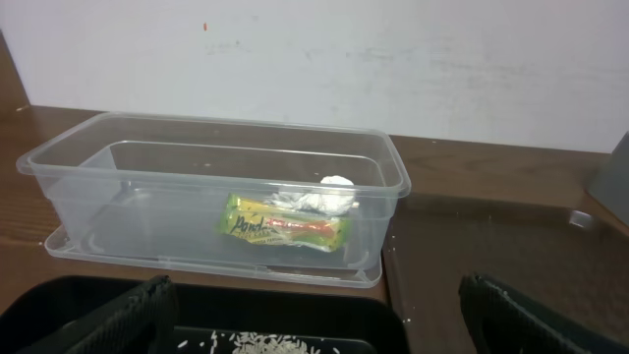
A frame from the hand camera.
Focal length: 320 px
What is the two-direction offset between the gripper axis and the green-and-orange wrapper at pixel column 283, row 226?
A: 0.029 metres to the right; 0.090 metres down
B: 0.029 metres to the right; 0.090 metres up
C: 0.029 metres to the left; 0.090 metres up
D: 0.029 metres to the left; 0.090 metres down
D

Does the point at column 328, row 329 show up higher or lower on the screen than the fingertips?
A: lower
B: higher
A

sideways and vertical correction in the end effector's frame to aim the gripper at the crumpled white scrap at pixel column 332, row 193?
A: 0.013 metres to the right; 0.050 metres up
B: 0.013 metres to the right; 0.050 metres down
B

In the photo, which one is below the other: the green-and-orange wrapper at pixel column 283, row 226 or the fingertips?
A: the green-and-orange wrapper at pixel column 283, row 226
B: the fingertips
B

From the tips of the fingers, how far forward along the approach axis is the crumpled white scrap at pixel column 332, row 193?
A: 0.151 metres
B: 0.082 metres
A

